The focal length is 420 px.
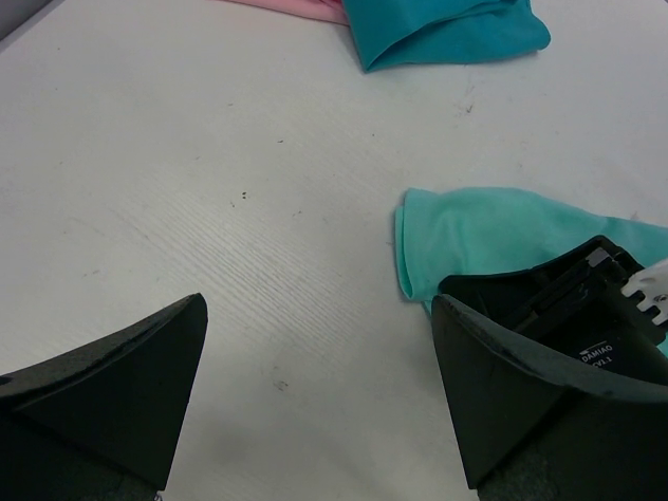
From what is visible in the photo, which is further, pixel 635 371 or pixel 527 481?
pixel 635 371

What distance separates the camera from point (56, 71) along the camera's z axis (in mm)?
283

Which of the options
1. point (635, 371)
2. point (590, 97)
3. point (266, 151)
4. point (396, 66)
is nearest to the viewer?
point (635, 371)

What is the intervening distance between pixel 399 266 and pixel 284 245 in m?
0.087

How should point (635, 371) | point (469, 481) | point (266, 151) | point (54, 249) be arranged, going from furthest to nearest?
point (266, 151) → point (54, 249) → point (635, 371) → point (469, 481)

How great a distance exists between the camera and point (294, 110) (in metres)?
0.322

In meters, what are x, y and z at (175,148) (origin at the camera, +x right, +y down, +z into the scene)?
(-0.112, -0.072, 0.294)

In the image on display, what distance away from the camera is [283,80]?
324 mm

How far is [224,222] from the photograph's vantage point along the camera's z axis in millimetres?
293

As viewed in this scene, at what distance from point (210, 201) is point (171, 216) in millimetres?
28

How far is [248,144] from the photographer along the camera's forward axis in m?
0.308

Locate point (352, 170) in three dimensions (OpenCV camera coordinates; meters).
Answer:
(0.014, -0.062, 0.325)

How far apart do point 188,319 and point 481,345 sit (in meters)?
0.087

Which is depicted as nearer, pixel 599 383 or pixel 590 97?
pixel 599 383

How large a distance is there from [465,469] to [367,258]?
8.18 inches

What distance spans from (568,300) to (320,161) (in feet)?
0.640

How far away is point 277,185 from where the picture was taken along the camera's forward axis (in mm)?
307

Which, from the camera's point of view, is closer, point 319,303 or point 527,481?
point 527,481

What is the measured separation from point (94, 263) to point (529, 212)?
318 mm

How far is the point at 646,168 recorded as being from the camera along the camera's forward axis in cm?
40.2

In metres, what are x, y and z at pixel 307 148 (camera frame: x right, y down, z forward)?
(-0.021, -0.078, 0.319)

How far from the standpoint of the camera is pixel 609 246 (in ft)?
0.678

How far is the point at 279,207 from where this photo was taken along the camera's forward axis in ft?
0.999
